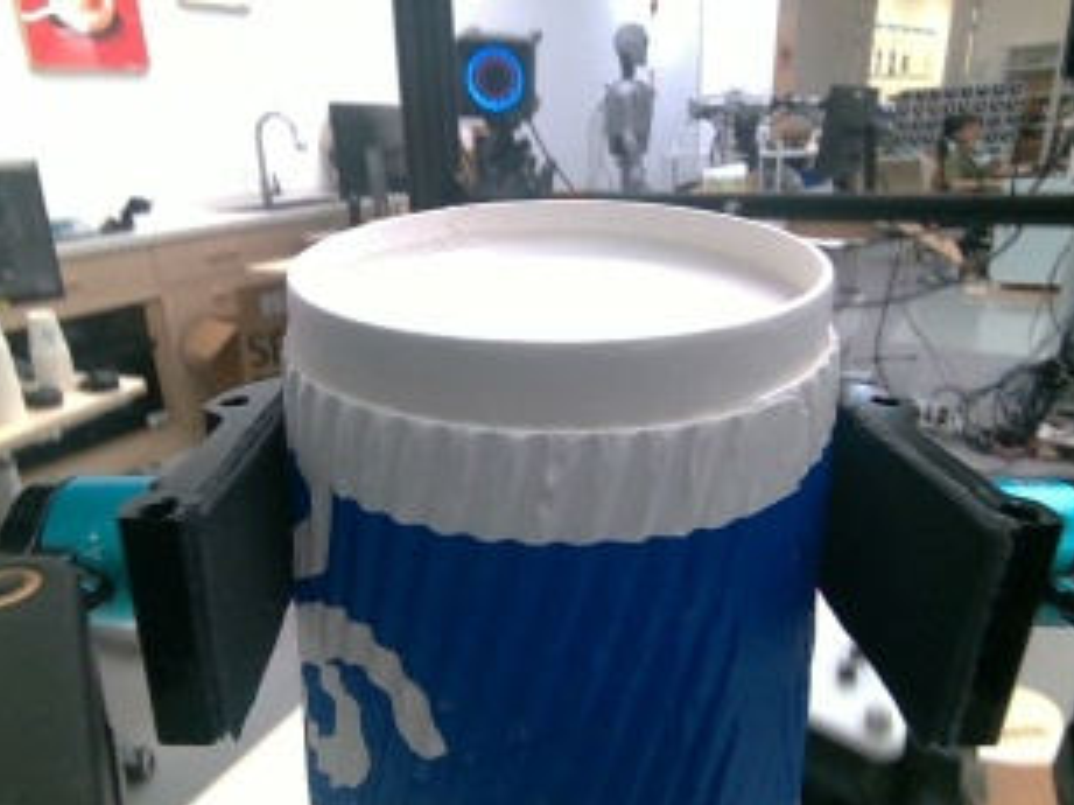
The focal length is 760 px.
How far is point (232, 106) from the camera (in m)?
3.371
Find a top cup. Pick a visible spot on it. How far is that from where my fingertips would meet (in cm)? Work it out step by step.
Where the fingertips would meet: pixel (547, 470), depth ≈ 11.4 cm
Top cup: pixel (564, 579), depth ≈ 7.0 cm
Forward = object depth − fingertip depth = 7.0 − 11.4 = -4.4 cm
Right of the fingertips ≈ -0.2 cm
Down from the fingertips ≈ 0.7 cm
Straight-line distance = √(forward² + right² + down²) = √((-4.4)² + (-0.2)² + 0.7²) = 4.5 cm
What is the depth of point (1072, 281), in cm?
268.7
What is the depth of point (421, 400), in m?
0.070
